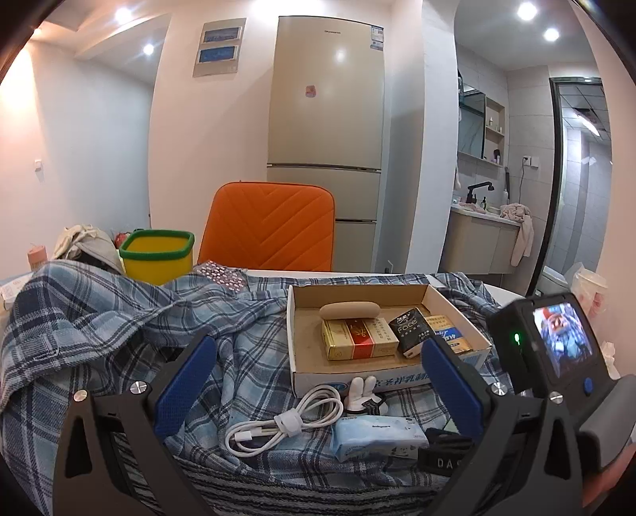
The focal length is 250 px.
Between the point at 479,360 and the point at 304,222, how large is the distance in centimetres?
45.2

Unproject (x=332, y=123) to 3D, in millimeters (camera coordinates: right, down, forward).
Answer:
(71, -631, 958)

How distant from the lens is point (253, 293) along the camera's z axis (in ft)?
1.33

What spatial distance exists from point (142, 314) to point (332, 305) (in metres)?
0.22

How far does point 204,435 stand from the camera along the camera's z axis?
16.1cm

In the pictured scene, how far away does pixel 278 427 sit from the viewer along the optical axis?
17.7cm

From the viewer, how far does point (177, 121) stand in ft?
4.12

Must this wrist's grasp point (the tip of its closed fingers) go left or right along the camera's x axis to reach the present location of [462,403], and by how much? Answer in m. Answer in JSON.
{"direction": "right", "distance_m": 0.052}

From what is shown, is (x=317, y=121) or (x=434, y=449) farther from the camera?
(x=317, y=121)

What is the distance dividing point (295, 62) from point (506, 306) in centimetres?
120.1

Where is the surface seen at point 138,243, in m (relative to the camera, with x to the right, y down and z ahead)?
(-0.349, -0.041, 0.386)

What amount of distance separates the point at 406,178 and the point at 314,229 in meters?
1.02

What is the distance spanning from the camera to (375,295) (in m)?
0.39

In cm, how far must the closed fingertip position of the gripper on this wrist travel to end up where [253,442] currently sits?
13.7

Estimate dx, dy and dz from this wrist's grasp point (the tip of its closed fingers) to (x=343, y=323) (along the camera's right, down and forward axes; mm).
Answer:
(35, 42, 182)

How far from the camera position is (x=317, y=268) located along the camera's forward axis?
55.4 centimetres

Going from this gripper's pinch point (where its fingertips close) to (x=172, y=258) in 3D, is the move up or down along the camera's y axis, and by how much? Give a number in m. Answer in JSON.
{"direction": "up", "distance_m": 0.045}

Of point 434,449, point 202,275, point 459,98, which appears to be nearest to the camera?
point 434,449

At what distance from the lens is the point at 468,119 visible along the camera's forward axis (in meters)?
1.42

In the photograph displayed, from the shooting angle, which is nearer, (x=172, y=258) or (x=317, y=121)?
(x=172, y=258)

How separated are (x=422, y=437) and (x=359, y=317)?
18.0 centimetres

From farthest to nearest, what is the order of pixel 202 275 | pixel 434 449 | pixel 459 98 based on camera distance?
pixel 459 98 > pixel 202 275 > pixel 434 449

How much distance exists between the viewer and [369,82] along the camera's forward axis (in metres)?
0.89

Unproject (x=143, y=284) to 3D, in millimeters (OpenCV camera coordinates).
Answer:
(-203, 23, 234)

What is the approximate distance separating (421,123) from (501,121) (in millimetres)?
1207

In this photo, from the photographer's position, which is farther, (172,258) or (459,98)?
(459,98)

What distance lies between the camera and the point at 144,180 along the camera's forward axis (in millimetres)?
2606
